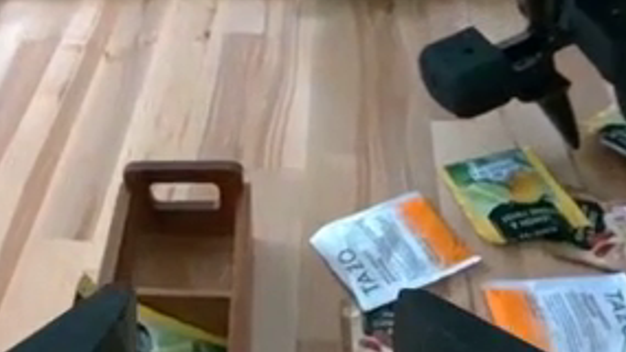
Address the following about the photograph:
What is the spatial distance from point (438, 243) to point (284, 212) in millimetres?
98

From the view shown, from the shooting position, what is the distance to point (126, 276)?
40.1 cm

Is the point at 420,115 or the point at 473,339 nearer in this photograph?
the point at 473,339

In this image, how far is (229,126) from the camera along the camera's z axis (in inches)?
20.88

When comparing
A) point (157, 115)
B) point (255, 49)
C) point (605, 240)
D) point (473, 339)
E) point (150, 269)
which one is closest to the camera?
point (473, 339)

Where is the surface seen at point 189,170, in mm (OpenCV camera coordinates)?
(-72, -3, 408)

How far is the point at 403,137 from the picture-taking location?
1.718 feet

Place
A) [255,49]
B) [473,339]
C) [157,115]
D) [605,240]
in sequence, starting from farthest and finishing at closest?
[255,49] > [157,115] > [605,240] > [473,339]

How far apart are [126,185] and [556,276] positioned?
25.7 cm

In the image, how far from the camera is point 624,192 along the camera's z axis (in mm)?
487

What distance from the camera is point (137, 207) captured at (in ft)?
1.369

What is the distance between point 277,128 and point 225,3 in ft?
0.610

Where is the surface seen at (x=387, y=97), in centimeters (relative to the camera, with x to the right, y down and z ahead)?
(5.4, -5.9, 55.6)

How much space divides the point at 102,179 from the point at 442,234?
0.760 feet

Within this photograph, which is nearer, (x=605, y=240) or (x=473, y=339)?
(x=473, y=339)

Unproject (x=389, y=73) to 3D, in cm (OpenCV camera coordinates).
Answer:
(5.8, -8.0, 57.9)

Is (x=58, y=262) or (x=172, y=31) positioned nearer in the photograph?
(x=58, y=262)

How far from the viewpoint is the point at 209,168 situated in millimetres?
409

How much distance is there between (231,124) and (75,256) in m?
0.159

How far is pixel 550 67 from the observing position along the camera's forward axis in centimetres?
45.4

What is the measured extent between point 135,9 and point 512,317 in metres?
0.434

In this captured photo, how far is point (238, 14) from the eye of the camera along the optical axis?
0.643 m

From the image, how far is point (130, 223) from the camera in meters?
0.405
